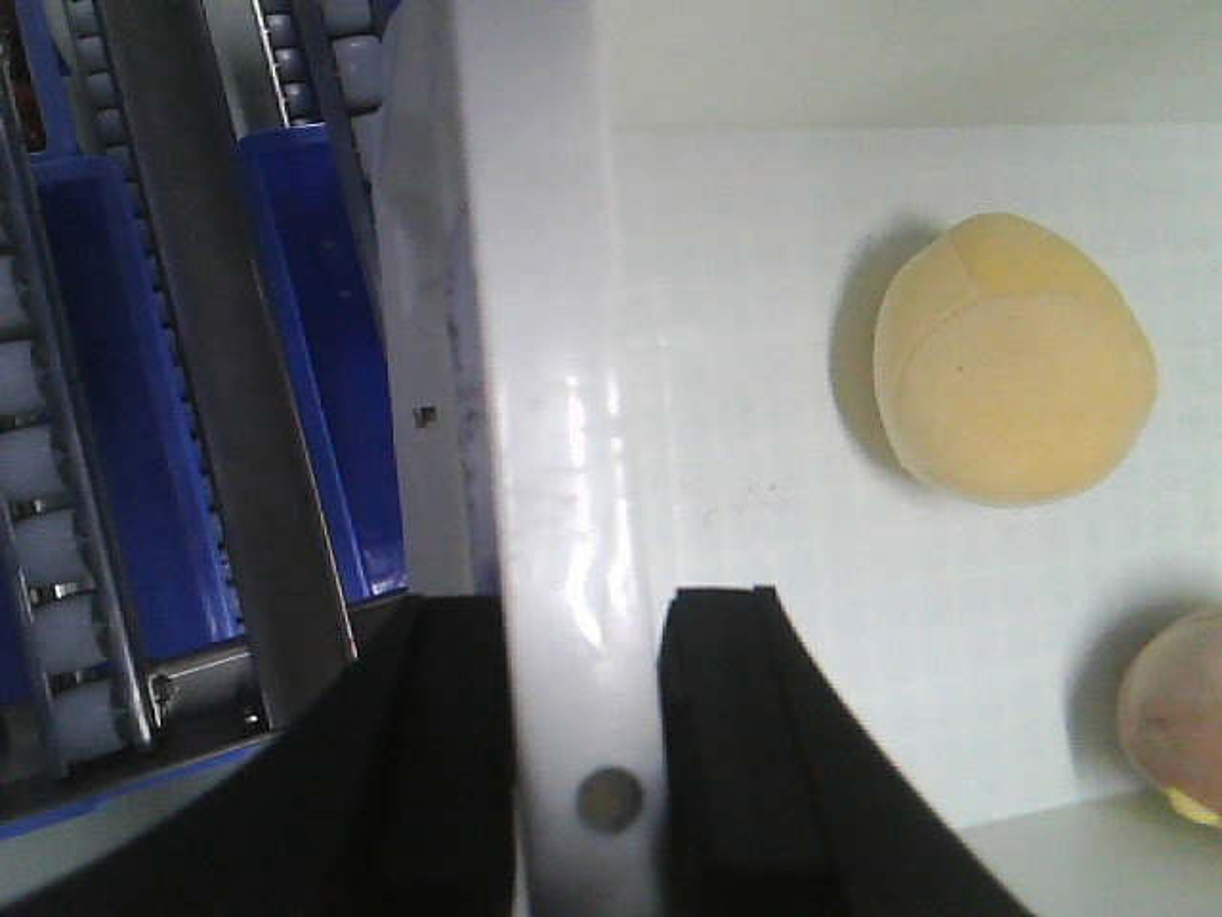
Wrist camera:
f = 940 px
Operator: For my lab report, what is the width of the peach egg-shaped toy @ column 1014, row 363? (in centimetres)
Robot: 8.9cm
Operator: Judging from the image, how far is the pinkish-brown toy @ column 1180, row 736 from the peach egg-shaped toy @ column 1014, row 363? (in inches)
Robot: 5.4in
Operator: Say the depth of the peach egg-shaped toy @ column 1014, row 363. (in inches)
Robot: 11.6in
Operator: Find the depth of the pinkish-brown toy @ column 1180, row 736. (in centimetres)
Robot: 30.9cm
